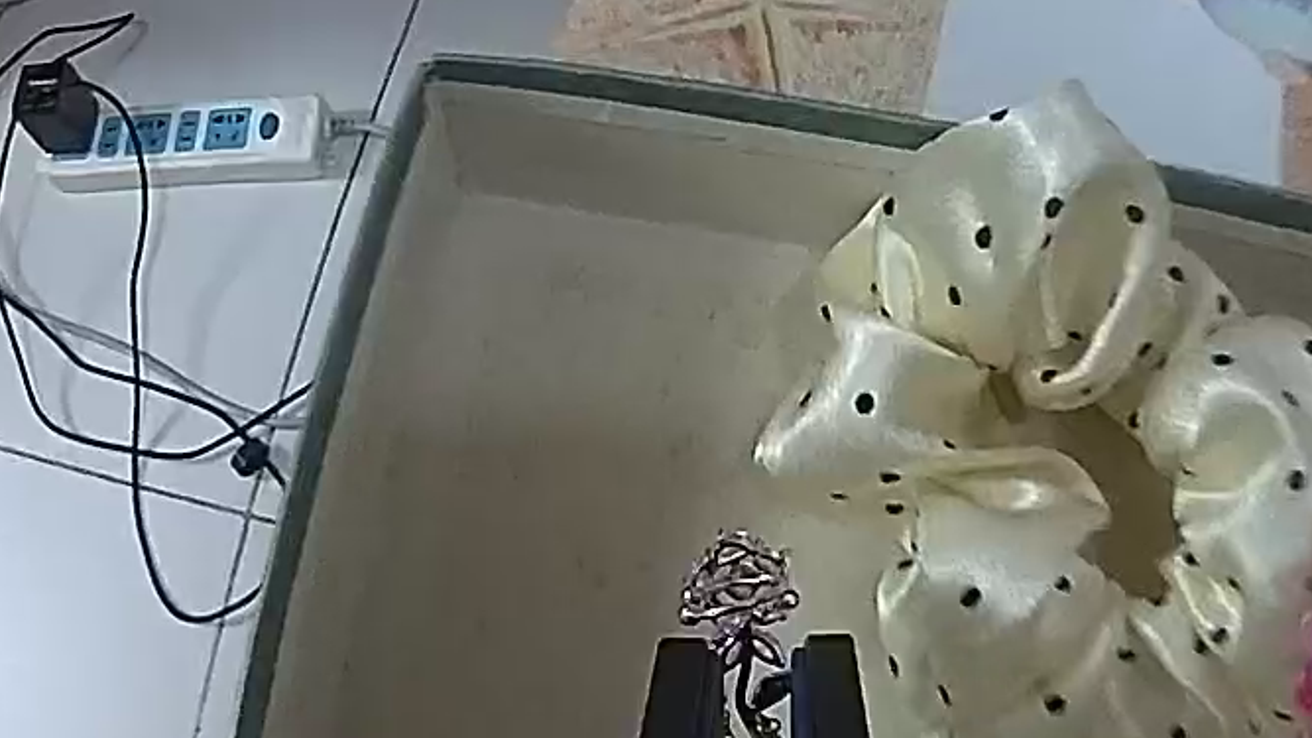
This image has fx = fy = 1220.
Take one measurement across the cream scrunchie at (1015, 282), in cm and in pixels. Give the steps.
Actual size ≈ 6.4 cm
Edges: (889, 658), (1242, 313)
Size in the image = sqrt((1242 - 889)^2 + (658 - 313)^2) = 494 px
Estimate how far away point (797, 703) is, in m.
0.110
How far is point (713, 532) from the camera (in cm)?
17.3
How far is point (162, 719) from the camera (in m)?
0.678
